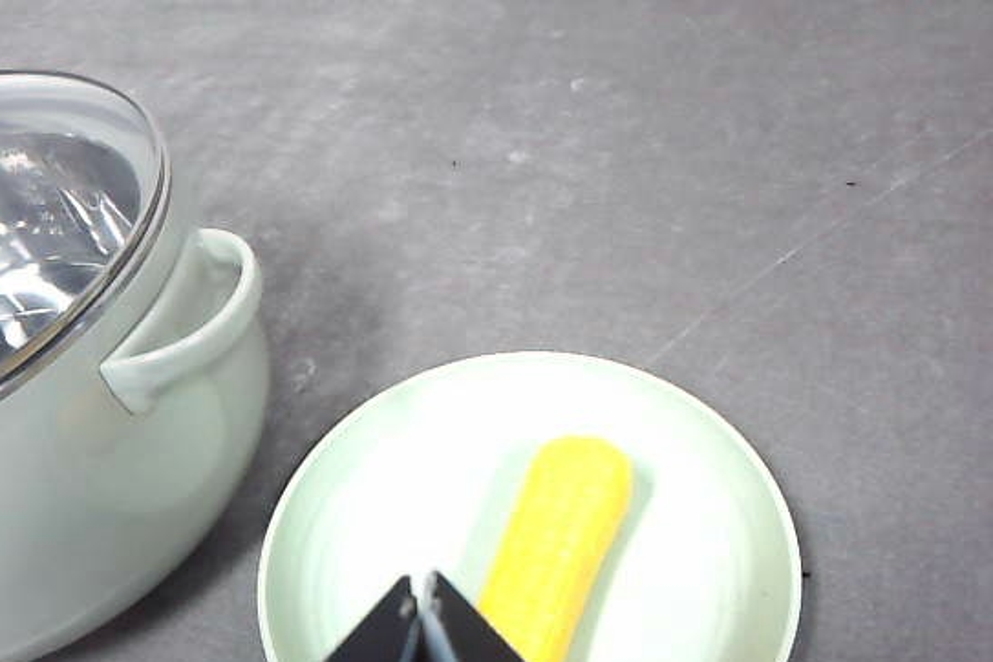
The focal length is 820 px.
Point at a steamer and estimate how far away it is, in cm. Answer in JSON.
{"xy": [24, 403], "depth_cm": 25.2}
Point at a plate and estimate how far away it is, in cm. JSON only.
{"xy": [372, 494], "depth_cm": 35.8}
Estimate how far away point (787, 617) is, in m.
0.277
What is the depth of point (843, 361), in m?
0.371
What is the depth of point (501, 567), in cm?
29.1
